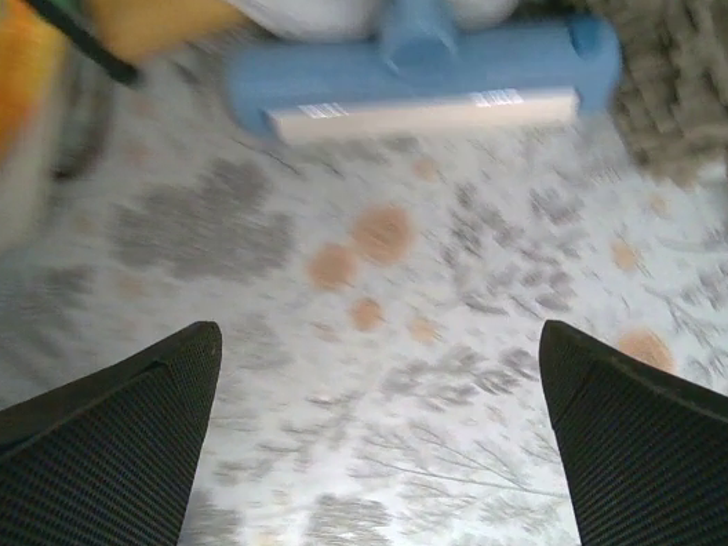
Prompt: Judging from the image, how far is the spot at (201,403) from the spot at (90,447), in inches? Number only.
Response: 2.0

Prompt: Estimate the camera's range to the spot at (418,93). Answer in inches. Number only.
Response: 12.4

Prompt: From the camera, how far is the spot at (585,341), in inches? Number only.
Response: 4.7

Prompt: Which lies at the greater depth: the spot at (106,120) or the spot at (633,421)?
Response: spot at (106,120)

